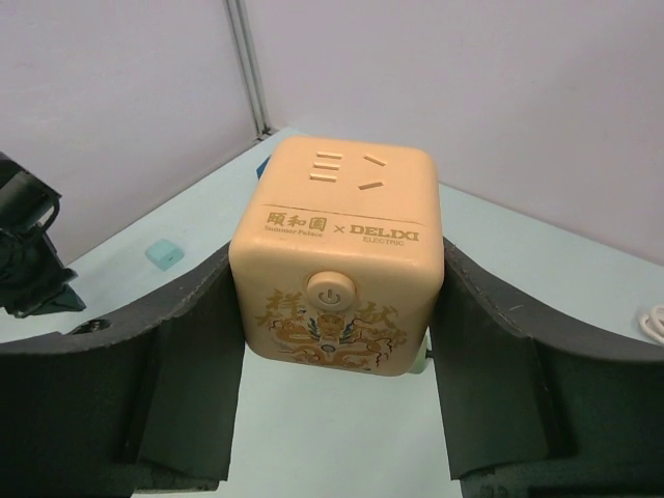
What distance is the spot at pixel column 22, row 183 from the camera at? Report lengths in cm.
In camera coordinates, the spot at pixel column 22, row 183 has a depth of 38.8 cm.
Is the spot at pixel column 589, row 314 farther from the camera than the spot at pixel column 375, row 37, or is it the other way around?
In terms of distance to the camera, between the spot at pixel column 589, row 314 and the spot at pixel column 375, row 37 the larger belongs to the spot at pixel column 375, row 37.
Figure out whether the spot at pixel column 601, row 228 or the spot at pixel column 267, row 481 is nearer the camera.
Weighing the spot at pixel column 267, row 481 against the spot at pixel column 601, row 228 for camera distance, the nearer is the spot at pixel column 267, row 481.
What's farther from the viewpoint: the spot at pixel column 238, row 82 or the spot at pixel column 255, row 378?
Seen from the camera, of the spot at pixel column 238, row 82 and the spot at pixel column 255, row 378 the further one is the spot at pixel column 238, row 82.
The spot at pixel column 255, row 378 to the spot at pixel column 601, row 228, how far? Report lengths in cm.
distance from the spot at pixel column 255, row 378 to the spot at pixel column 601, row 228 is roughly 53.1 cm
